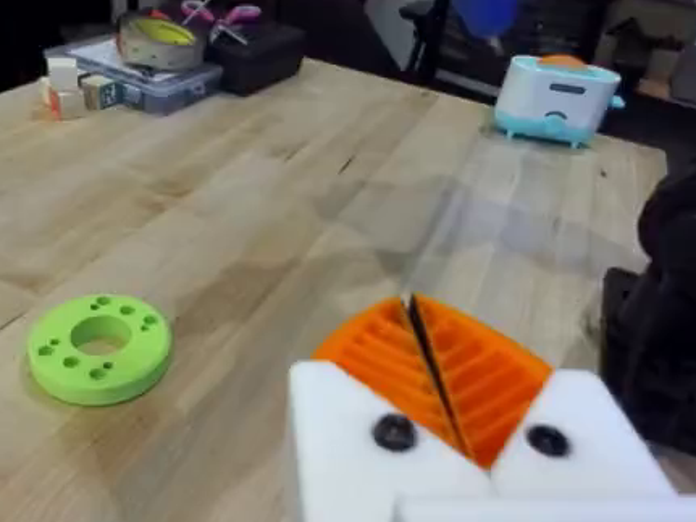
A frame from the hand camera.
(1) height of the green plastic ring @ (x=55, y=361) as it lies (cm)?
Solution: 2.0
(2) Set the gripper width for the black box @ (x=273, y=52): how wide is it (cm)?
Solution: 8.7
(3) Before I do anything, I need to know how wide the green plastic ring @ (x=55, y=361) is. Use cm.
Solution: 8.4
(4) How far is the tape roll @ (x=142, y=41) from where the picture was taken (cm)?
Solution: 70.6
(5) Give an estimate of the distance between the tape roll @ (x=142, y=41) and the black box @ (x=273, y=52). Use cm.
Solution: 18.8
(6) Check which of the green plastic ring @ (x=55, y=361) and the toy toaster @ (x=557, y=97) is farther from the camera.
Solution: toy toaster
